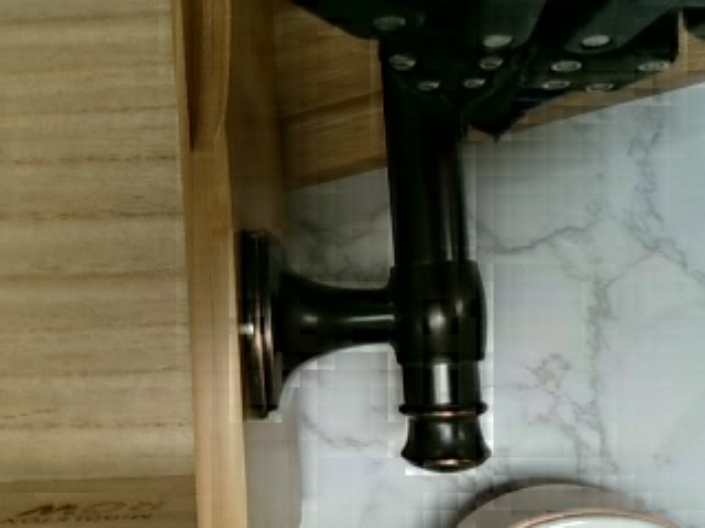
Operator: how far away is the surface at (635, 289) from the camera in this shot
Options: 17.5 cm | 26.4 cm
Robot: 26.4 cm
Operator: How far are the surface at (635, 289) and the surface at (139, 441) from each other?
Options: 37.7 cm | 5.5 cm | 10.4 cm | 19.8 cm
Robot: 19.8 cm
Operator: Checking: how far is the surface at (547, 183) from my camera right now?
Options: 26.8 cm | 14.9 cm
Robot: 26.8 cm
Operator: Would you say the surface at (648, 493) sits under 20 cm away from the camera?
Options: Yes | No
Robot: No
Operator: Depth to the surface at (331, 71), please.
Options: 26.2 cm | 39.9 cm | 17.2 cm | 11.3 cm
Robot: 26.2 cm
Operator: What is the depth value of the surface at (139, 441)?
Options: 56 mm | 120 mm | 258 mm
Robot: 258 mm
